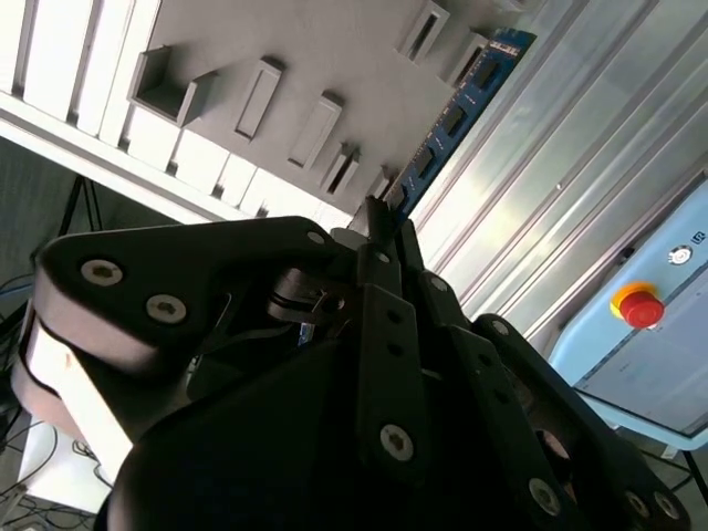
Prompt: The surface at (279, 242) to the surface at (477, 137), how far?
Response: 0.263 metres

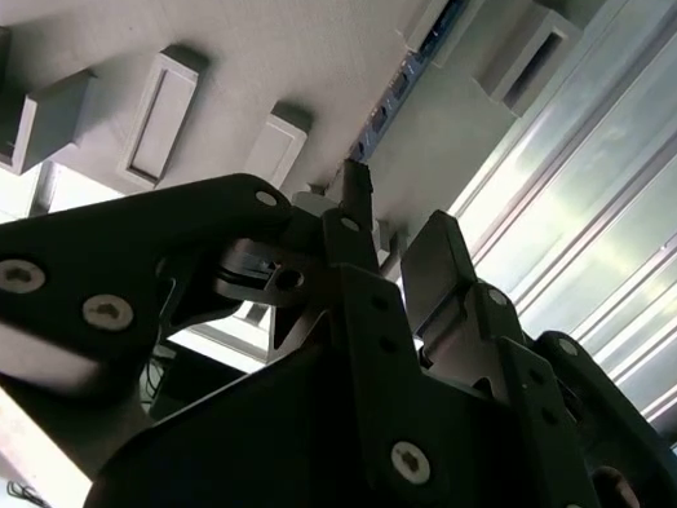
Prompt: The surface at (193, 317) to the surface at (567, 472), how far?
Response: 0.074 metres

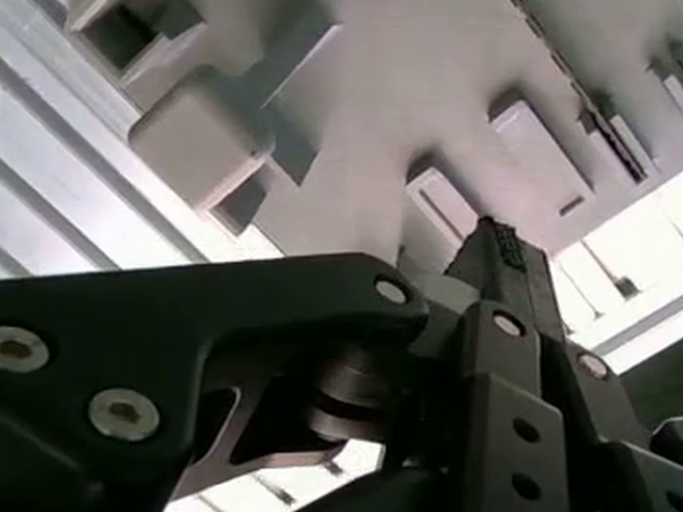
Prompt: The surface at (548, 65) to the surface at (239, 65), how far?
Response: 0.131 metres

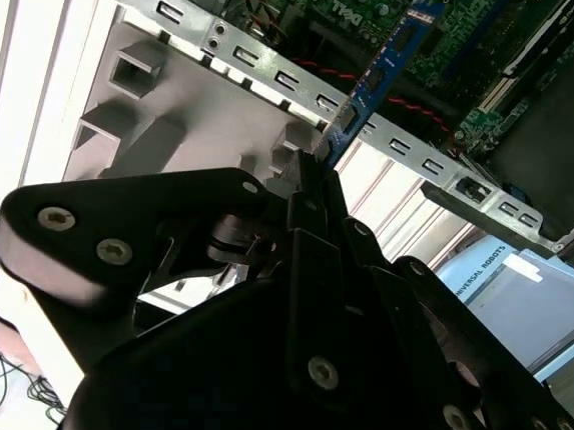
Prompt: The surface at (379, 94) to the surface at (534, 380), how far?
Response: 0.097 metres

